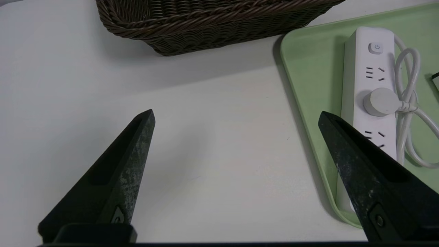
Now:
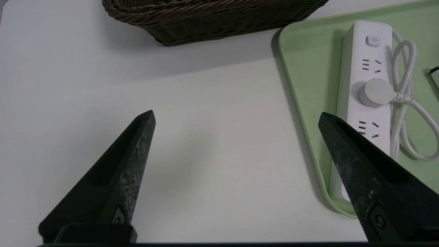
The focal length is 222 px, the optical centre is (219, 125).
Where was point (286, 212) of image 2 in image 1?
[294, 224]
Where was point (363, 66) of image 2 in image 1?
[366, 74]
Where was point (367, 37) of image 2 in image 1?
[370, 44]
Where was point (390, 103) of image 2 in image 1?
[395, 112]
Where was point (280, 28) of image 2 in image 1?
[281, 35]
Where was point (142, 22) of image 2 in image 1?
[143, 37]
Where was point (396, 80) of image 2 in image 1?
[400, 88]
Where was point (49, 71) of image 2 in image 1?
[45, 85]
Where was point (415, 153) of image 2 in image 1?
[420, 161]
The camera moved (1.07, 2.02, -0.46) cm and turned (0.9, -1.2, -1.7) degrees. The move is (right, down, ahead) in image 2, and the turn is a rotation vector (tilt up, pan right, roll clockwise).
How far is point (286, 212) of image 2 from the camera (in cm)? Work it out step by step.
Same point in image 1: (294, 224)
Lens distortion: small
Without the rotation = (294, 224) rotated by (-0.9, 1.2, 1.7) degrees = (297, 231)
Shift in y = 231 - 212 = 19 px
Pixels from centre = 231 - 125 = 106 px
Depth = (focal length × move down - pixels from centre × move ahead) / shift = (222 × 2.02 - 106 × (-0.46)) / 19 = (448.44 - (-48.76)) / 19 = 497.2 / 19 = 26.2 cm
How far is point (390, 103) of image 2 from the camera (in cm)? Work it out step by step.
Same point in image 1: (395, 112)
Lens distortion: small
Without the rotation = (395, 112) rotated by (-0.9, 1.2, 1.7) degrees = (403, 121)
Shift in y = 121 - 103 = 18 px
Pixels from centre = 121 - 125 = -4 px
Depth = (focal length × move down - pixels from centre × move ahead) / shift = (222 × 2.02 - (-4) × (-0.46)) / 18 = (448.44 - 1.84) / 18 = 446.6 / 18 = 24.8 cm
